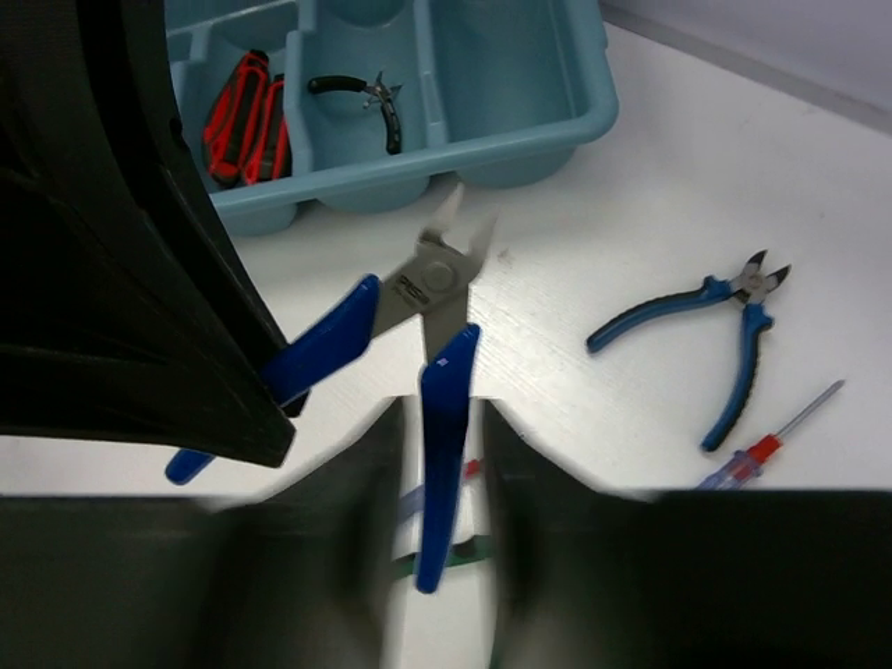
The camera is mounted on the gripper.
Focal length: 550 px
Q1. Scanning the camera image from right to left, does the blue-handled pliers @ (750, 286) show up earlier than the gripper?
Options: yes | no
A1. yes

Q2. Compared with the red-collared screwdriver @ (744, 467), does the blue-handled pliers @ (750, 286) have more room between it and the photo's bottom edge?
Options: yes | no
A2. yes

